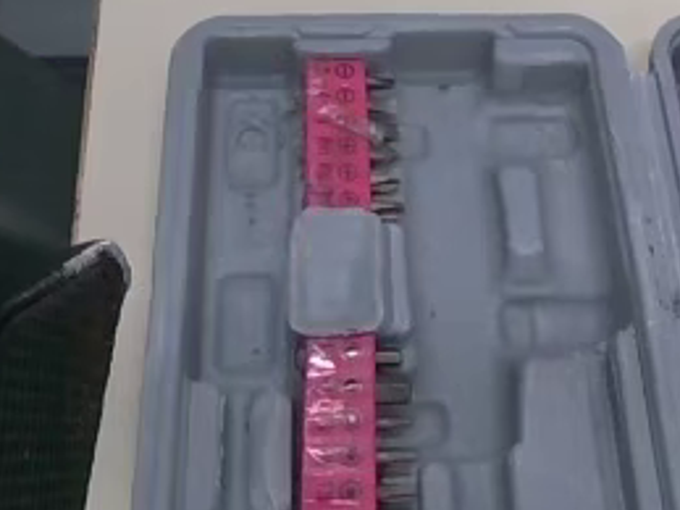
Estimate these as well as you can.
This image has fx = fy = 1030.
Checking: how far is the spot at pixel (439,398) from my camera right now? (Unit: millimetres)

Depth: 244 mm.

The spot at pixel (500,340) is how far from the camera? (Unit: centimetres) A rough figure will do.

The camera is 25 cm from the spot at pixel (500,340).

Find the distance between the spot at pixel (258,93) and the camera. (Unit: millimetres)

It's roughly 280 mm from the lens.

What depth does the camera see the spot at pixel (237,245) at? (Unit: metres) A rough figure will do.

The camera is 0.26 m from the spot at pixel (237,245).

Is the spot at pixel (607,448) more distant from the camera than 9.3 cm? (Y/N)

Y

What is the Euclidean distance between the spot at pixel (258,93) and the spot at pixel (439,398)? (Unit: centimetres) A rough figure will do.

Best guess: 10 cm.

